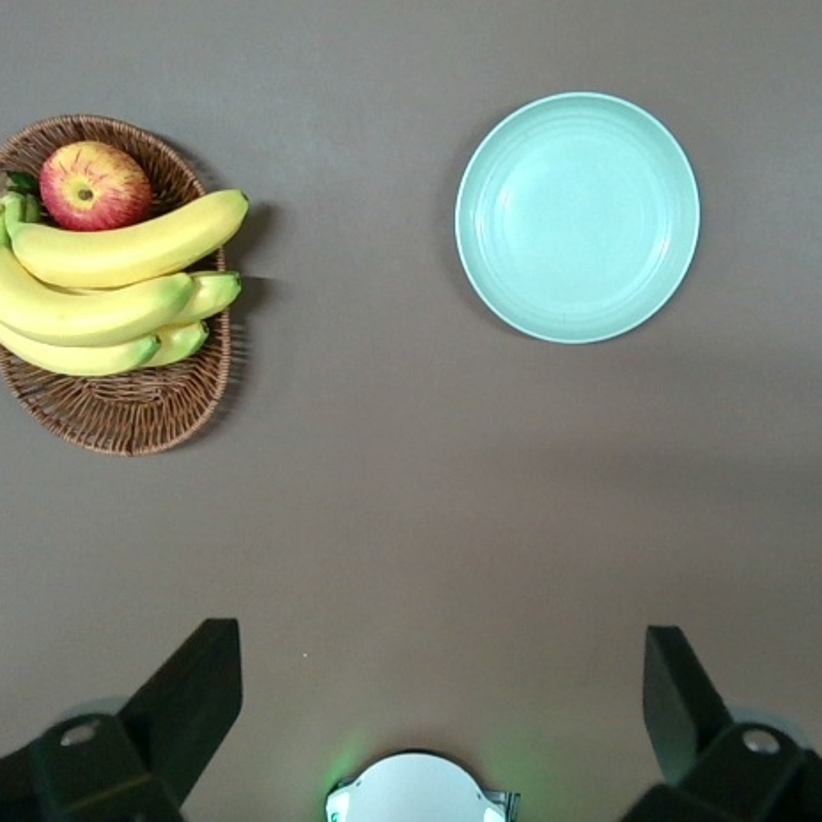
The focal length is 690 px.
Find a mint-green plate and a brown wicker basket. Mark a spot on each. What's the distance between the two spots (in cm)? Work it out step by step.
Mint-green plate: pixel (580, 217), depth ≈ 57.5 cm
Brown wicker basket: pixel (112, 417), depth ≈ 60.8 cm
Offset in the image plane ≈ 44.5 cm
Depth offset = 60.8 - 57.5 = 3.3 cm
Distance = √(offset in the image plane² + depth offset²) = √(44.5² + 3.3²) = 44.6 cm
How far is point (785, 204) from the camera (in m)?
0.576
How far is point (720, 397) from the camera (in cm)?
61.7
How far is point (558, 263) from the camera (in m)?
0.584
